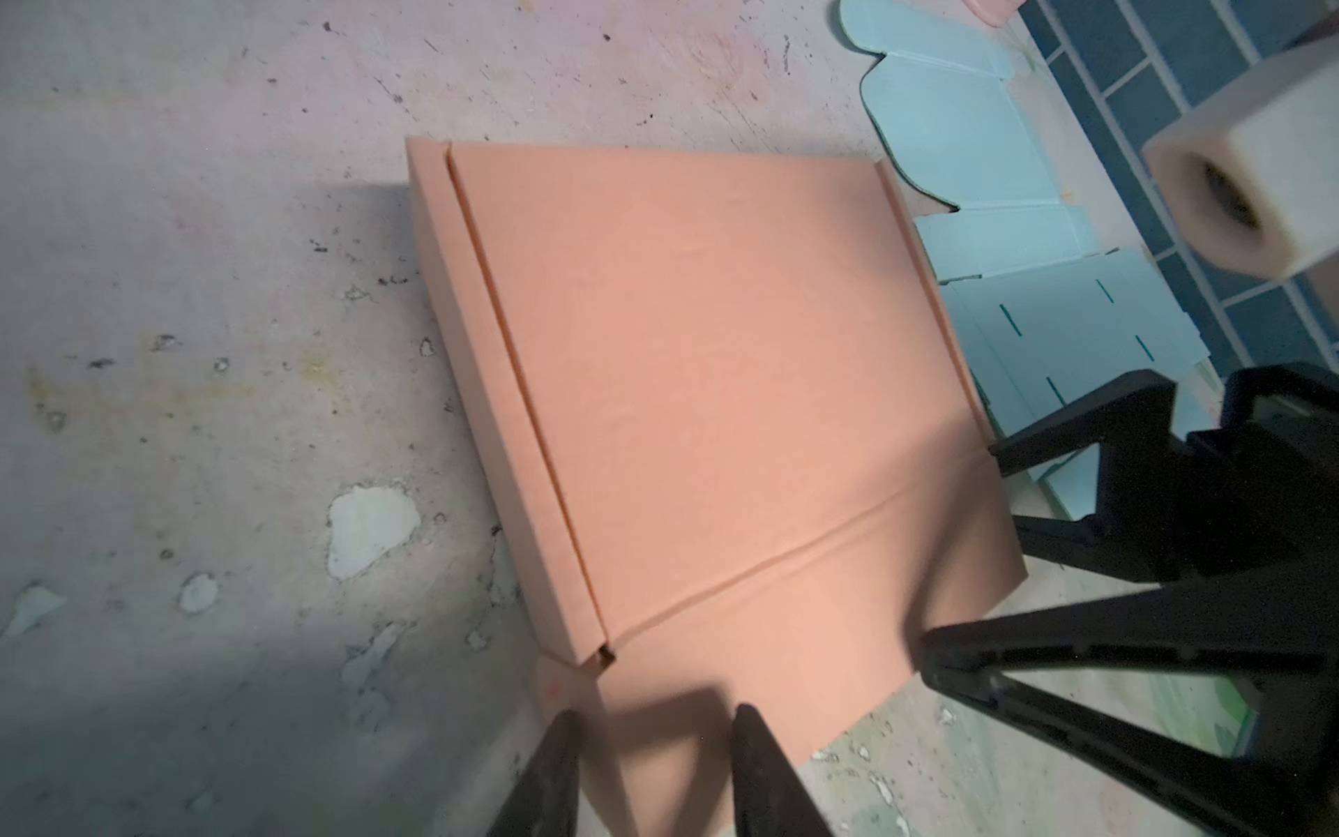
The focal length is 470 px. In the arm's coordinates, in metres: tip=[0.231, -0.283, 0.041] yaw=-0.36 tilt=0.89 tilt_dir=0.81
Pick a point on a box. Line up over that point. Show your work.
Box: at (732, 428)
Where the gripper would land: (647, 730)
Error right in the image ≈ 0.016 m
Error up in the image ≈ 0.059 m
Image right, in the arm's axes = (cos(yaw), sin(yaw)) = (cos(-0.36), sin(-0.36)) = (0.936, -0.352)
Image up, in the arm's axes = (-sin(yaw), cos(yaw)) = (0.352, 0.936)
Move = error right × image right + error up × image up = 0.016 × (0.936, -0.352) + 0.059 × (0.352, 0.936) = (0.036, 0.050) m
Target = tip + move = (0.231, -0.283) + (0.036, 0.050) = (0.267, -0.233) m
Length of the move = √(0.036² + 0.050²) = 0.062 m
Lined up before moving (within 0.02 m)? 0.062 ≥ 0.02, so no
